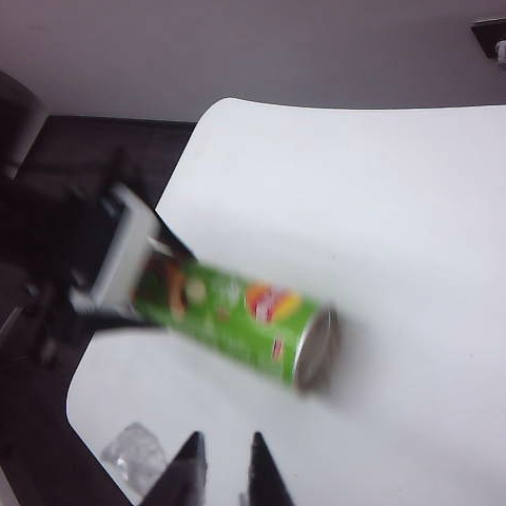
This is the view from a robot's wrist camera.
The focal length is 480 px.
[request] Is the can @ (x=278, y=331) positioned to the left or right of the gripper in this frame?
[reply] right
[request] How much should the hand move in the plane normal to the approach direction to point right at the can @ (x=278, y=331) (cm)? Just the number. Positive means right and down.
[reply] (1.1, 12.8)
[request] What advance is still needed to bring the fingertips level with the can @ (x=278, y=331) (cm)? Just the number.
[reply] 18.0
